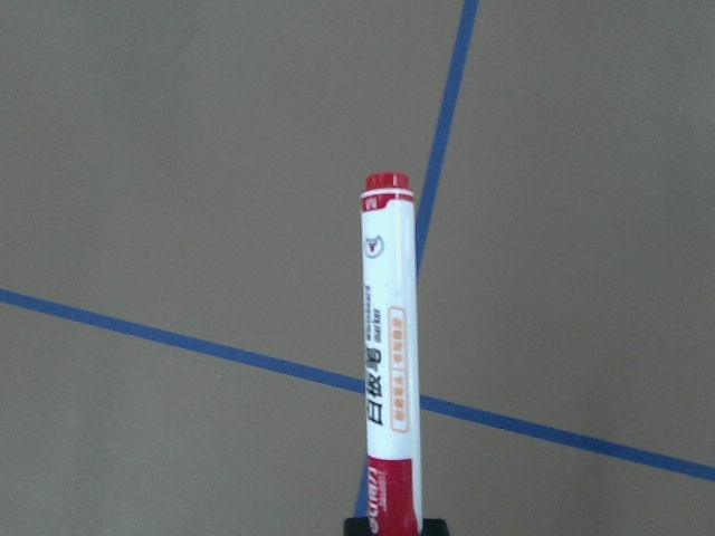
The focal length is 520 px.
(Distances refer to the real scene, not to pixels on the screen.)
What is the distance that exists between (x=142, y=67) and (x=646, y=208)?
374 millimetres

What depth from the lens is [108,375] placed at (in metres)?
0.403

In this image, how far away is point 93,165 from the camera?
0.401 meters

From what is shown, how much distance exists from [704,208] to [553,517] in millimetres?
230

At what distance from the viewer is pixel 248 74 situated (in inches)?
14.92

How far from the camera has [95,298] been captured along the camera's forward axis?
408mm

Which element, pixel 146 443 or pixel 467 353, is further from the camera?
pixel 146 443

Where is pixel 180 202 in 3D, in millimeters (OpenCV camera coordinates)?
(-134, -51, 391)

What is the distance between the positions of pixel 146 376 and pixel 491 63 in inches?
13.38

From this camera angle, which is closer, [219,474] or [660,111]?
[660,111]

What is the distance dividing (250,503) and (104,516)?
0.124m

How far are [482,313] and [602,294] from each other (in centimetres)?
8.0

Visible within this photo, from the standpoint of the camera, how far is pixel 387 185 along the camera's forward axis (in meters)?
0.136

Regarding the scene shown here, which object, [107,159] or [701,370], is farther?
[107,159]

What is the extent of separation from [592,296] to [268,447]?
0.833 ft

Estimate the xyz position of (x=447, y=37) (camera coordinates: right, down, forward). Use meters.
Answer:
(0.062, -0.160, 0.356)

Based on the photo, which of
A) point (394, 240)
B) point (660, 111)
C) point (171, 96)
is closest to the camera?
point (394, 240)

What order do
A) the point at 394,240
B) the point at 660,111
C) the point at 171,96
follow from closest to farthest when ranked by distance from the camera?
the point at 394,240, the point at 660,111, the point at 171,96

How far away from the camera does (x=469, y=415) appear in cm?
36.3

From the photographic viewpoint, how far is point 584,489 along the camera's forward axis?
35.0 centimetres

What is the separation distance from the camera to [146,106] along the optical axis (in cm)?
39.2

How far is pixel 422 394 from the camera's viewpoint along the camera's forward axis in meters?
0.369

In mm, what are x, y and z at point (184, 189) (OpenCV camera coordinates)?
(-130, -61, 390)
